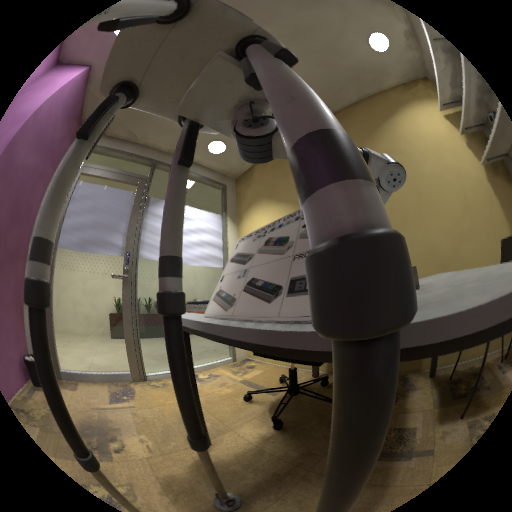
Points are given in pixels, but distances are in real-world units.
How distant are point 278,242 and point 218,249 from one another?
1810 mm

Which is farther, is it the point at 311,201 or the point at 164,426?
the point at 164,426

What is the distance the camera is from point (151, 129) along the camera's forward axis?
1397 mm

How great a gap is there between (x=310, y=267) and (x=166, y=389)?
65.73 inches

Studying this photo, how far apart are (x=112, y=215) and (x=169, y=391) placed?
1.695 m

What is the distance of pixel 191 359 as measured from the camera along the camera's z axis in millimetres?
594

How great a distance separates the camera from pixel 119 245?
129.3 cm

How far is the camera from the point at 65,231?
0.887 m

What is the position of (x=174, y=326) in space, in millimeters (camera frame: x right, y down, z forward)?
(-146, 127, 272)

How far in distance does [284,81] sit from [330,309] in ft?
0.611

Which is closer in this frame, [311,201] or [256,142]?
[311,201]

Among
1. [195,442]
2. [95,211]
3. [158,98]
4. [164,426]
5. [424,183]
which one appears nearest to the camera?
[195,442]

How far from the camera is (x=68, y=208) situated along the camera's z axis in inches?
35.97

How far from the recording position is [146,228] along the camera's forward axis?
1543mm

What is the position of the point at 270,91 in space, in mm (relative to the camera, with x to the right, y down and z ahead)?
(14, -158, 114)

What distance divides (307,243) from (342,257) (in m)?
0.286

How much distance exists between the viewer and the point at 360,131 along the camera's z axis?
119.5cm

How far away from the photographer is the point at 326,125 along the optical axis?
7.8 centimetres

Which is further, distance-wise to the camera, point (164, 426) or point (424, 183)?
point (424, 183)

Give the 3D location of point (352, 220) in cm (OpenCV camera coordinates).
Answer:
(4.1, -1.5, 6.5)

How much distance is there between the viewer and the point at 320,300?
6.9 cm

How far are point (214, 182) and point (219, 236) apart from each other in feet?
2.677

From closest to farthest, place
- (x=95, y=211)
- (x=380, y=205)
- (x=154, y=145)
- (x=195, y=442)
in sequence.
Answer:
1. (x=380, y=205)
2. (x=195, y=442)
3. (x=95, y=211)
4. (x=154, y=145)
